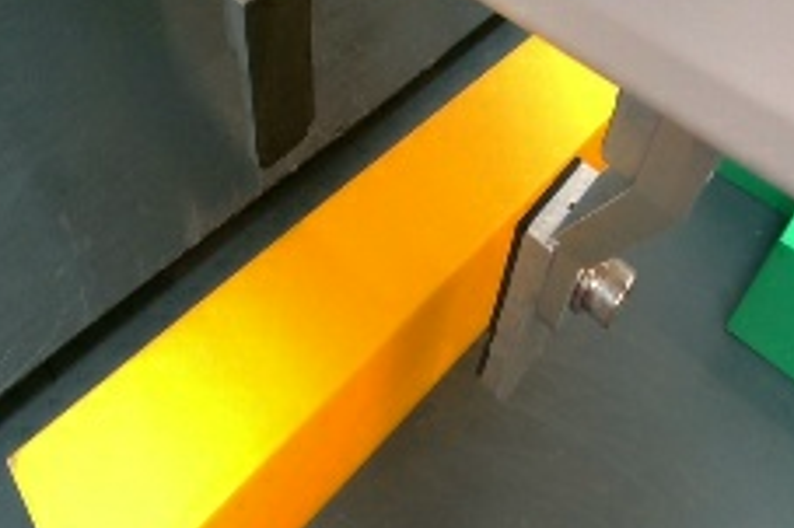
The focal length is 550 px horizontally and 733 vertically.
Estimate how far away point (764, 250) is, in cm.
18.9
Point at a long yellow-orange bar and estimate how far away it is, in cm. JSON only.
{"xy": [166, 491], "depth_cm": 11.0}
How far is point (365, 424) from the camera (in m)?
0.141
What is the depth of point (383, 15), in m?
0.215
